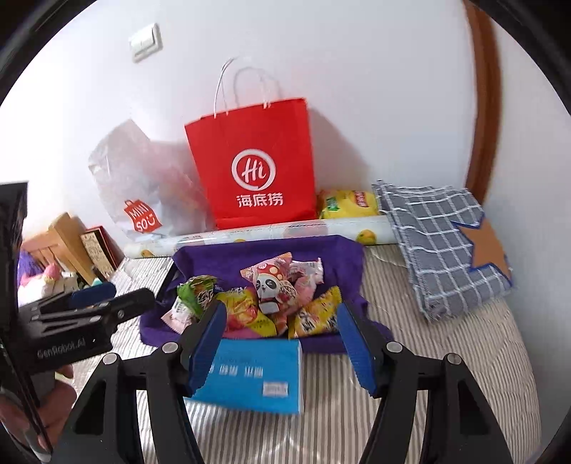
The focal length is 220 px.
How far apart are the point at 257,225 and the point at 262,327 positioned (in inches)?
9.68

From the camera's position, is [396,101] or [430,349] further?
[396,101]

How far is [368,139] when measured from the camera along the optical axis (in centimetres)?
42.7

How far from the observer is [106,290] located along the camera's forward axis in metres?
0.170

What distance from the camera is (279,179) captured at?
396mm

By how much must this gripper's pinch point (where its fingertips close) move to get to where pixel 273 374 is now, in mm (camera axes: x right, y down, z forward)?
(-10, 96, 73)

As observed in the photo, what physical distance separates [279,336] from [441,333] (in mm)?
247

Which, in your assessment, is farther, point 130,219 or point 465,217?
point 130,219

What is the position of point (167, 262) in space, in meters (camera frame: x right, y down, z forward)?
(-0.268, 0.035, 0.462)

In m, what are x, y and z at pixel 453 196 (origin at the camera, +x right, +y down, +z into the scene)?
(0.398, -0.120, 0.386)

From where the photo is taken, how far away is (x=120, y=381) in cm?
5.2

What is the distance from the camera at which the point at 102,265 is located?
694 mm

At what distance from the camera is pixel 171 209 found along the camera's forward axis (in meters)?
0.427

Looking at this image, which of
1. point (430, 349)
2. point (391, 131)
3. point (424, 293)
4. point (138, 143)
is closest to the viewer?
point (430, 349)

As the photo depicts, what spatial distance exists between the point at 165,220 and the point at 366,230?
0.422 meters

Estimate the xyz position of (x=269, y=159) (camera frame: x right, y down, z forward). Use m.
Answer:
(-0.023, -0.158, 0.371)

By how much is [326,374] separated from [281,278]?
14.2cm

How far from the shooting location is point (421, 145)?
1.348 feet

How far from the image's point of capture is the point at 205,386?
0.636 feet

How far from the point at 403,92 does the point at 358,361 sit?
518 mm

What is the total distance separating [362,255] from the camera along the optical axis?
14.78 inches

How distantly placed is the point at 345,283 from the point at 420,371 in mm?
266

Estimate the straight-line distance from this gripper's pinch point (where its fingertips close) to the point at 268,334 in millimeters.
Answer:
169

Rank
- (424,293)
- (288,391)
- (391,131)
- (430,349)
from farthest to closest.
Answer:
(391,131), (424,293), (430,349), (288,391)

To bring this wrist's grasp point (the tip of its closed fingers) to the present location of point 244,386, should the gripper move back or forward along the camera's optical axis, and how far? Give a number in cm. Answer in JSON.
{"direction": "forward", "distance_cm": 6.4}

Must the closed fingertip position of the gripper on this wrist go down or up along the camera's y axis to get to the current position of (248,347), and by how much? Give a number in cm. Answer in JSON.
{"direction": "down", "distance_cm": 7.6}

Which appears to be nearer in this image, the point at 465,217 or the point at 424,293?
the point at 424,293
